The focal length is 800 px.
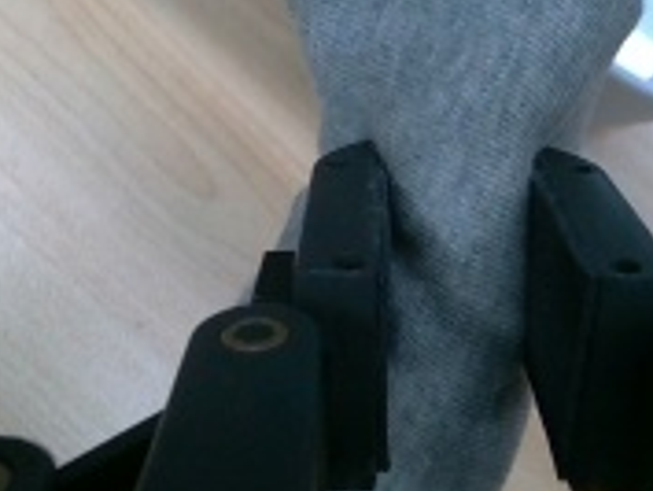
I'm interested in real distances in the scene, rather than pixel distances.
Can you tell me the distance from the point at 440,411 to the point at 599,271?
0.030 m

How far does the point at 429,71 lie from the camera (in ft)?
0.265

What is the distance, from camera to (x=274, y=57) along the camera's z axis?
8.74 inches

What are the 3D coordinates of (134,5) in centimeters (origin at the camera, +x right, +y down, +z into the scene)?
(-5.3, -6.7, 22.2)

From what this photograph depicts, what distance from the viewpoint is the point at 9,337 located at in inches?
8.95

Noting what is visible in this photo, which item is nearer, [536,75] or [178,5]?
[536,75]

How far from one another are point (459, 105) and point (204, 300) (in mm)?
154

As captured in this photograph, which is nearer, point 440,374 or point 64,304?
point 440,374

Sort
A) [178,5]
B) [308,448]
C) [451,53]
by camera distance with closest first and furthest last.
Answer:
[308,448] → [451,53] → [178,5]

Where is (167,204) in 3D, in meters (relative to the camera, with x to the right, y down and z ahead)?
(-0.043, -0.011, 0.225)

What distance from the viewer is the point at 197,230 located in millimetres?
225

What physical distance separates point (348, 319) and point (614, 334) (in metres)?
0.024

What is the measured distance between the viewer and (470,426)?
9.2 centimetres

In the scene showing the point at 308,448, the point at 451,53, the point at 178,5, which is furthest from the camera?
the point at 178,5

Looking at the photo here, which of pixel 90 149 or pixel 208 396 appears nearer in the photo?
pixel 208 396

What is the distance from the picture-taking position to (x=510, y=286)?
90 mm

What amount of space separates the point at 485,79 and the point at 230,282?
6.05 inches

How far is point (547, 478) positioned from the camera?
0.739 ft

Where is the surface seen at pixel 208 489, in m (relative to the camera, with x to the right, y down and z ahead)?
(-0.007, 0.016, 0.054)

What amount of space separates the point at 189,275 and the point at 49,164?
0.049 meters

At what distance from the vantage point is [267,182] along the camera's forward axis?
22.4 cm

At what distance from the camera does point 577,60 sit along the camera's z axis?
0.271ft

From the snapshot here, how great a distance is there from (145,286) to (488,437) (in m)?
0.150
